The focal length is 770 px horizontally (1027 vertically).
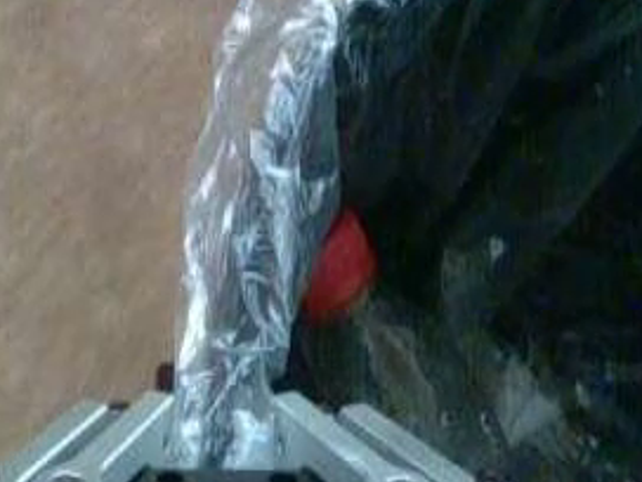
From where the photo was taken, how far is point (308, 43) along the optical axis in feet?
0.637

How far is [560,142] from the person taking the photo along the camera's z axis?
0.890 ft

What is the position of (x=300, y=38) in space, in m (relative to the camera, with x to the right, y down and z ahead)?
(-0.005, -0.039, 0.194)

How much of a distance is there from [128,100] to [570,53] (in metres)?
0.360

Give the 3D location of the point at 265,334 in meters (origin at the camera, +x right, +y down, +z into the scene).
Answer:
(-0.013, 0.015, 0.174)

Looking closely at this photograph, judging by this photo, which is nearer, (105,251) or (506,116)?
(506,116)

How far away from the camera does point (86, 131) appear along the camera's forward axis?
0.523 m

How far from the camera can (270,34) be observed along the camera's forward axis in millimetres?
200

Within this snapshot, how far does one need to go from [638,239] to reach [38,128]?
38.4cm

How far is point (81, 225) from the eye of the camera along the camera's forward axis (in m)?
0.500

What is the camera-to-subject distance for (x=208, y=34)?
0.580m

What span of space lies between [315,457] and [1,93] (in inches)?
17.15

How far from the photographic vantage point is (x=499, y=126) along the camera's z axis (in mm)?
269

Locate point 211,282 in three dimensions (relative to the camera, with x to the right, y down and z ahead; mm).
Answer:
(-25, 7, 172)

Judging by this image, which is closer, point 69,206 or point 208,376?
point 208,376

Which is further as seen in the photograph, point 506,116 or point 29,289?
point 29,289

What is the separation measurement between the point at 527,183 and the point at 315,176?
0.359 ft

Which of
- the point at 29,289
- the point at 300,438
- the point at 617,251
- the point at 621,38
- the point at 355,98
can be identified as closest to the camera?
the point at 300,438

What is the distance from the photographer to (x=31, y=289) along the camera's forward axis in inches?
18.76

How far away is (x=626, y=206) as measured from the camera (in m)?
0.284

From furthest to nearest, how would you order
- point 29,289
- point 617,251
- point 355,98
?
point 29,289 > point 617,251 > point 355,98

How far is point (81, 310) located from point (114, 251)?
0.038 meters

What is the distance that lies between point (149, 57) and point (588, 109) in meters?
0.370
